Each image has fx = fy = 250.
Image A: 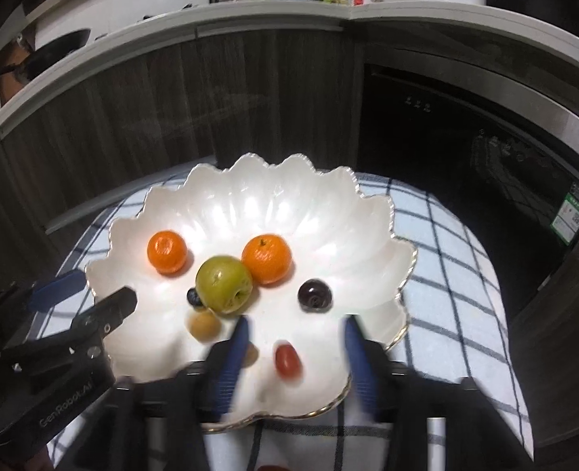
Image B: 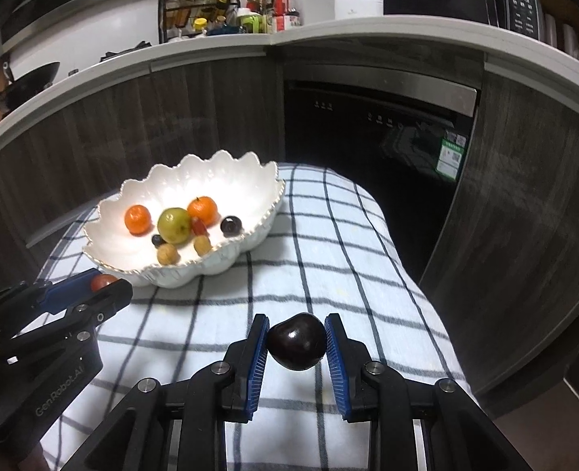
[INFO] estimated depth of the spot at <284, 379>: 17.6 cm
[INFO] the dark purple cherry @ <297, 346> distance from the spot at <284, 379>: 10.0 cm
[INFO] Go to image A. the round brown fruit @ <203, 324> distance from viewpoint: 17.5 cm
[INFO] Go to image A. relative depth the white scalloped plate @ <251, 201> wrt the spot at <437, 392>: 24.1 cm
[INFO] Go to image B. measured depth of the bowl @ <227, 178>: 40.2 cm
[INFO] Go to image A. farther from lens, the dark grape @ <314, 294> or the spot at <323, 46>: the spot at <323, 46>
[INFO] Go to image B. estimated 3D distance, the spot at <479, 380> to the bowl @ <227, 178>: 71.9 cm
